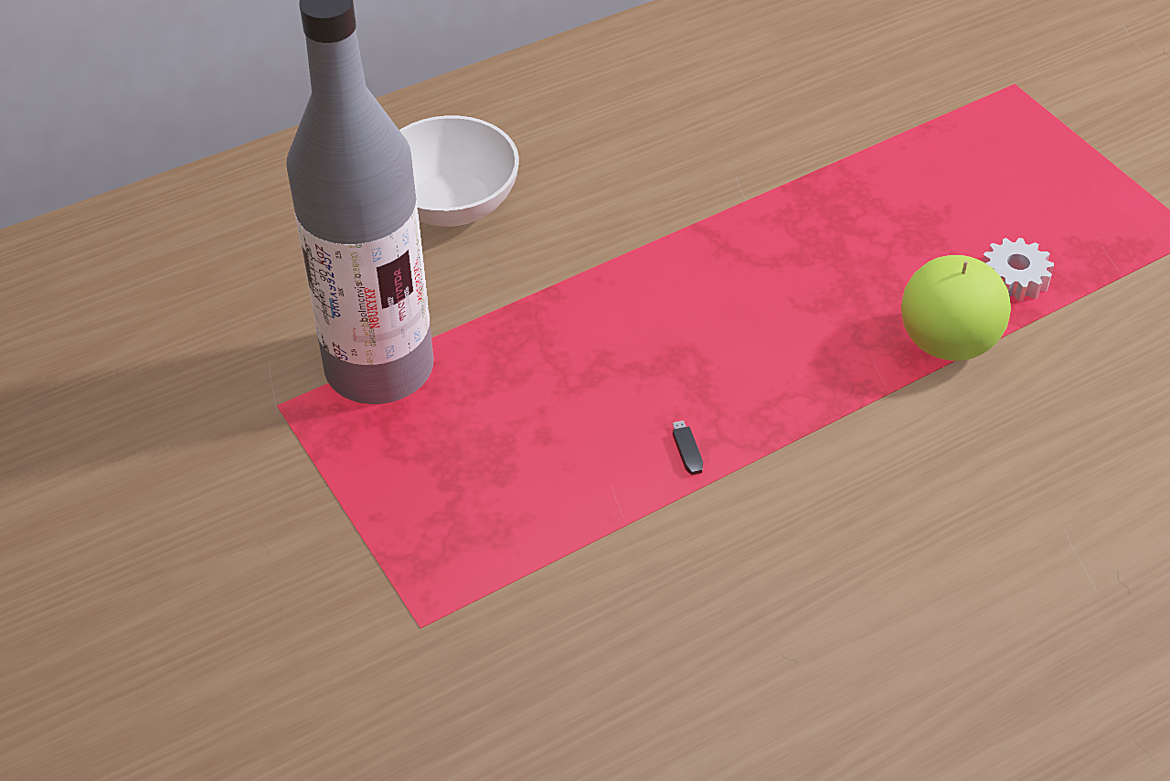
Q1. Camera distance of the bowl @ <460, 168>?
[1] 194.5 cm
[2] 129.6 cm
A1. 2

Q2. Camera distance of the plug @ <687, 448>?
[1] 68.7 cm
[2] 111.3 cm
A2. 2

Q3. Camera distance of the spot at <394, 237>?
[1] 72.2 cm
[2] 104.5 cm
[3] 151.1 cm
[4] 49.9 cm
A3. 2

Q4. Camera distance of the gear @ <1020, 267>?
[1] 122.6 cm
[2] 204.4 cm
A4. 1

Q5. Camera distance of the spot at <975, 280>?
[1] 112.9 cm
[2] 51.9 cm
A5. 1

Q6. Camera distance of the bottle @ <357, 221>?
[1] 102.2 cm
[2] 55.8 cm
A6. 1

